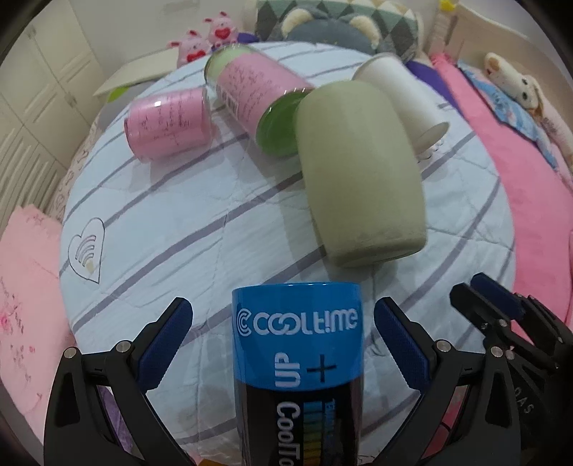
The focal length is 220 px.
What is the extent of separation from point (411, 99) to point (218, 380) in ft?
0.854

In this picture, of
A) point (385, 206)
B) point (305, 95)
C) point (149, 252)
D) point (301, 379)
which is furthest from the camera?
point (149, 252)

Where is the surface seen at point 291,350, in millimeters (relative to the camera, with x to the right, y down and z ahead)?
(4, 42, 73)

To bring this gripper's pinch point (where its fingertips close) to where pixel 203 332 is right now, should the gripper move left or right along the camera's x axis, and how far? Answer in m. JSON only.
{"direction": "left", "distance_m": 0.052}

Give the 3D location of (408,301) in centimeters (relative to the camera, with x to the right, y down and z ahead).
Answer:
(8.8, 4.6, 13.0)

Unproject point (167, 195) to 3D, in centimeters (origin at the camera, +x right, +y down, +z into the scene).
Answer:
(-9.8, -3.4, 17.0)

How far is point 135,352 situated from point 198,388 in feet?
0.267

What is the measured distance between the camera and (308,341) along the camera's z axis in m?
0.073

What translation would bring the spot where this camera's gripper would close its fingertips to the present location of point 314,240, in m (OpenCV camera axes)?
(0.023, -0.031, 0.021)

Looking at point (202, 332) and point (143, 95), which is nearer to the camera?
point (202, 332)

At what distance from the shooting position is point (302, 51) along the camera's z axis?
26.2 centimetres

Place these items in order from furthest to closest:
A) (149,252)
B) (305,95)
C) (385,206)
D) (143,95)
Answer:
(143,95) → (149,252) → (305,95) → (385,206)

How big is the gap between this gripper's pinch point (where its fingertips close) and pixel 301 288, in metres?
0.053

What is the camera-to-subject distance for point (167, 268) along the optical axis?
146mm

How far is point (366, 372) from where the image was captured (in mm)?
116

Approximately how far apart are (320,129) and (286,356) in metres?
0.113

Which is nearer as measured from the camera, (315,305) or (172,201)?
(315,305)

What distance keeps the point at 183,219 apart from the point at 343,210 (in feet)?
0.397

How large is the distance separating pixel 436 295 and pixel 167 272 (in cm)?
19.8

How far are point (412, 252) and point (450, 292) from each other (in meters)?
0.053

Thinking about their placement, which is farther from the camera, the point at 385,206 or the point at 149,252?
the point at 149,252

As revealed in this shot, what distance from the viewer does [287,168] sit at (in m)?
0.176

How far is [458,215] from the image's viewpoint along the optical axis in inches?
5.96

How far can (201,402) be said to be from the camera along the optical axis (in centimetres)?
11.1

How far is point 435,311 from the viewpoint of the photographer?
0.125 m

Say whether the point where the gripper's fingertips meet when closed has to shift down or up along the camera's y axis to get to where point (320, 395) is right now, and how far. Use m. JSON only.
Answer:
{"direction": "down", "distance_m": 0.025}

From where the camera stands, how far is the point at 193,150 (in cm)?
18.7
